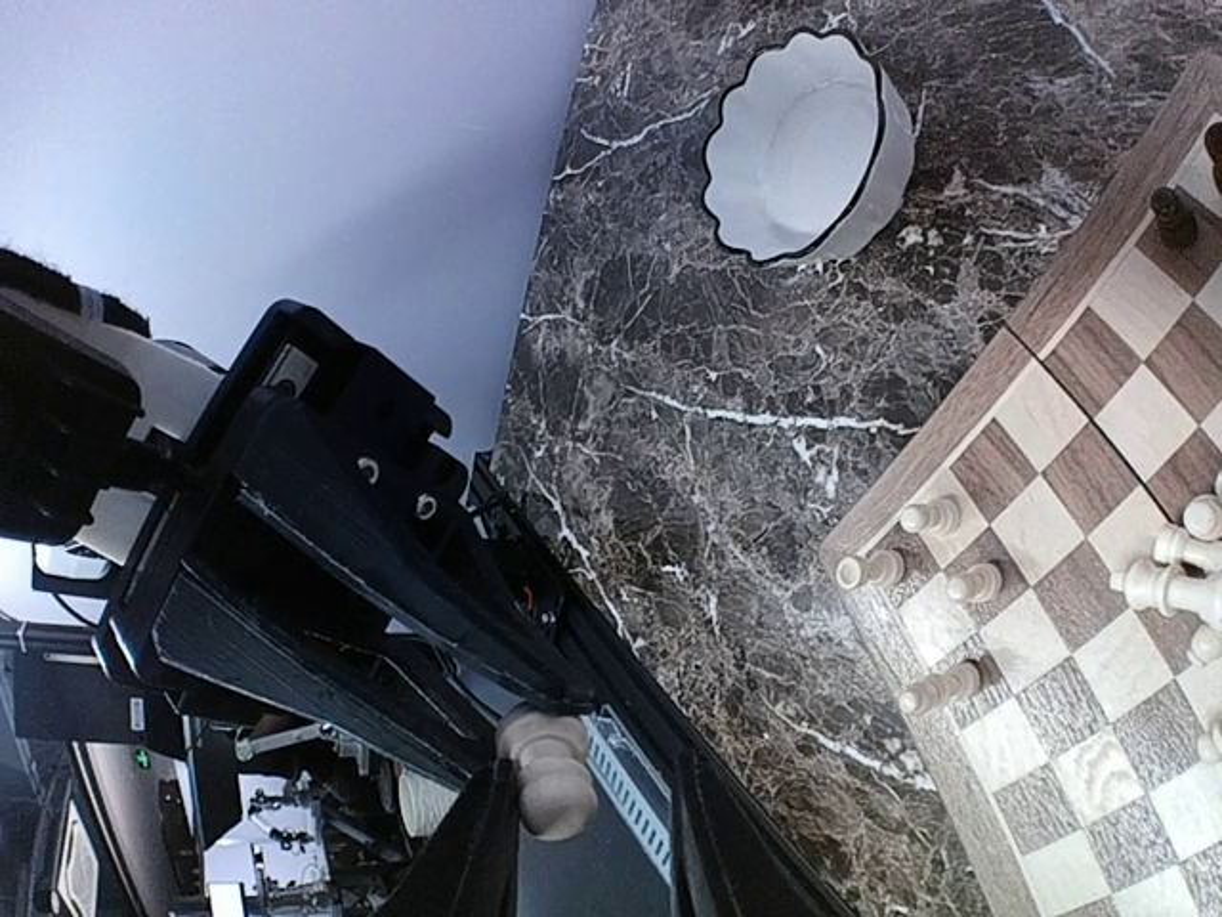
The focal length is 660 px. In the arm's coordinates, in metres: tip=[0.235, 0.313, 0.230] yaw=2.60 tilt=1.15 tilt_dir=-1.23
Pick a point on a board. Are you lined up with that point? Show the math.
Board: at (1075, 444)
Where the gripper would land, going straight down: (595, 792)
Gap right in the picture ≈ 0.010 m
Gap up in the picture ≈ 0.073 m
Picture right, in the arm's axes = (cos(yaw), sin(yaw)) = (cos(2.60), sin(2.60)) = (-0.857, 0.516)
Picture up, in the arm's axes = (-sin(yaw), cos(yaw)) = (-0.516, -0.857)
Move = gap right × picture right + gap up × picture up = 0.010 × (-0.857, 0.516) + 0.073 × (-0.516, -0.857) = (-0.046, -0.057) m
Goal = tip + move = (0.235, 0.313) + (-0.046, -0.057) = (0.189, 0.256) m
Distance to move = √((-0.046)² + (-0.057)²) = 0.073 m
Lined up (within 0.02 m)? 0.073 ≥ 0.02, so no
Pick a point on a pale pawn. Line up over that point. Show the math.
Pale pawn: at (881, 568)
Where the gripper would land, going straight down: (595, 792)
Gap right in the picture ≈ -0.080 m (measured in the arm's xy plane; from this camera angle, the point appears right of the landing spot)
Gap up in the picture ≈ 0.034 m
Picture right, in the arm's axes = (cos(yaw), sin(yaw)) = (cos(2.60), sin(2.60)) = (-0.857, 0.516)
Picture up, in the arm's axes = (-sin(yaw), cos(yaw)) = (-0.516, -0.857)
Move = gap right × picture right + gap up × picture up = -0.080 × (-0.857, 0.516) + 0.034 × (-0.516, -0.857) = (0.051, -0.070) m
Goal = tip + move = (0.235, 0.313) + (0.051, -0.070) = (0.286, 0.243) m
Distance to move = √(0.051² + (-0.070)²) = 0.087 m
Lined up to begin with (within 0.02 m)? 0.087 ≥ 0.02, so no
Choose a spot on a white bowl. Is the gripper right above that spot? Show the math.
White bowl: at (808, 153)
Where the gripper would land, going straight down: (595, 792)
Gap right in the picture ≈ -0.112 m (measured in the arm's xy plane; from this camera angle, the point appears right of the landing spot)
Gap up in the picture ≈ 0.268 m
Picture right, in the arm's axes = (cos(yaw), sin(yaw)) = (cos(2.60), sin(2.60)) = (-0.857, 0.516)
Picture up, in the arm's axes = (-sin(yaw), cos(yaw)) = (-0.516, -0.857)
Move = gap right × picture right + gap up × picture up = -0.112 × (-0.857, 0.516) + 0.268 × (-0.516, -0.857) = (-0.042, -0.287) m
Goal = tip + move = (0.235, 0.313) + (-0.042, -0.287) = (0.193, 0.026) m
Distance to move = √((-0.042)² + (-0.287)²) = 0.290 m
Lined up (within 0.02 m)? 0.290 ≥ 0.02, so no
